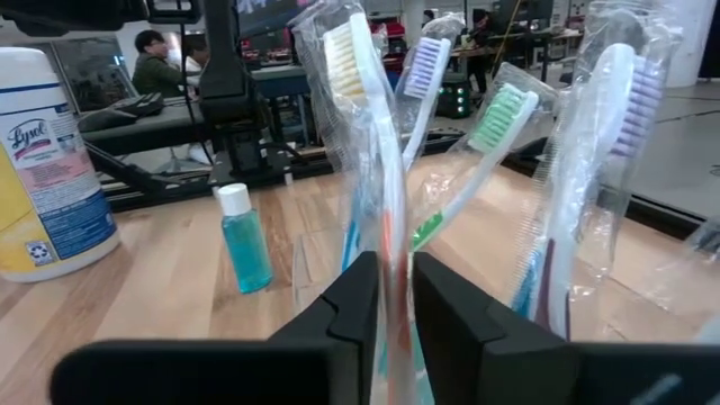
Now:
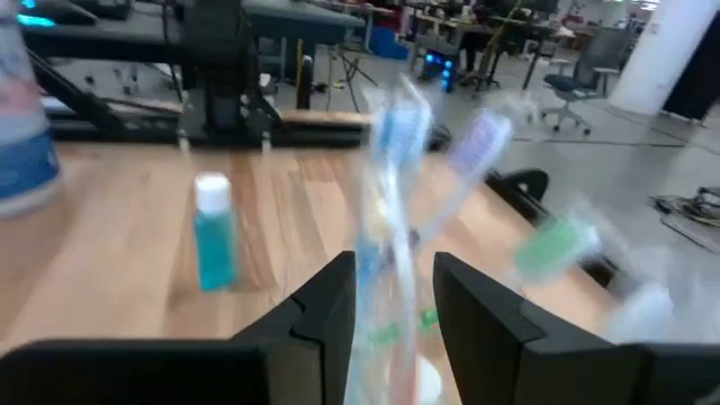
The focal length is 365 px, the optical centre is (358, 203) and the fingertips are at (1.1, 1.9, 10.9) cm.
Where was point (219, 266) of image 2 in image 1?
[254, 271]
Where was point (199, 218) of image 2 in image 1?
[226, 223]
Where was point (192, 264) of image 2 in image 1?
[232, 278]
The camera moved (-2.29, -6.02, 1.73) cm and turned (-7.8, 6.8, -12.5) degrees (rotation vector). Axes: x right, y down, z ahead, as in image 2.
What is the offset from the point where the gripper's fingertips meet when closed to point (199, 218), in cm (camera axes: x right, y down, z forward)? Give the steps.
Same point in image 1: (226, 223)
Lens distortion: small
With the camera's turn undone = (226, 223) rotated by (7.8, -6.8, 12.5) degrees = (178, 138)
Shift in y = 138 − 218 = -80 px
Pixels from centre = 138 − 203 = -65 px
Depth = (focal length × move down − pixels from centre × move ahead) ÷ shift = (365 × (-6.02) − (-65) × 1.73) ÷ (-80) = (-2197.3 − (-112.45)) ÷ (-80) = -2084.85 ÷ (-80) = 26.1 cm
Right of the camera = (x − centre x) × depth ÷ focal length = (199 − 358) × 26.1 ÷ 365 = -11.4 cm
Down from the camera = (y − centre y) × depth ÷ focal length = (218 − 203) × 26.1 ÷ 365 = 1.1 cm
Offset = (right, down, depth) − fingertips = (-11.4, 1.1, 26.1) − (1.1, 1.9, 10.9) = (-12.5, -0.8, 15.2) cm
Would the fingertips close on that exact spot? no
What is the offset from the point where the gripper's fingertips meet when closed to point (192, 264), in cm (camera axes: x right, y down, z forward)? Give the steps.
Same point in image 1: (232, 278)
Lens distortion: small
With the camera's turn undone = (232, 278) rotated by (7.8, -6.8, 12.5) degrees = (175, 195)
Shift in y = 195 − 264 = -69 px
Pixels from centre = 195 − 203 = -8 px
Depth = (focal length × move down − pixels from centre × move ahead) ÷ shift = (365 × (-6.02) − (-8) × 1.73) ÷ (-69) = (-2197.3 − (-13.84)) ÷ (-69) = -2183.46 ÷ (-69) = 31.6 cm
Right of the camera = (x − centre x) × depth ÷ focal length = (192 − 358) × 31.6 ÷ 365 = -14.4 cm
Down from the camera = (y − centre y) × depth ÷ focal length = (264 − 203) × 31.6 ÷ 365 = 5.3 cm
Offset = (right, down, depth) − fingertips = (-14.4, 5.3, 31.6) − (1.1, 1.9, 10.9) = (-15.5, 3.4, 20.7) cm
Would the fingertips close on that exact spot? no
